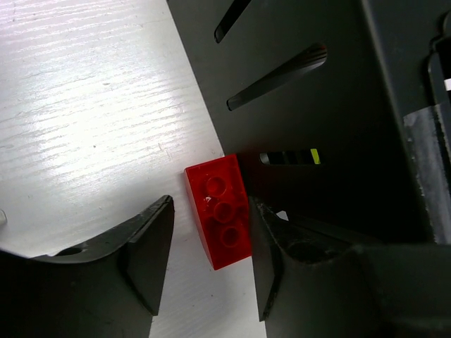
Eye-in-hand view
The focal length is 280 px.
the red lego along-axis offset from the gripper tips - 1cm.
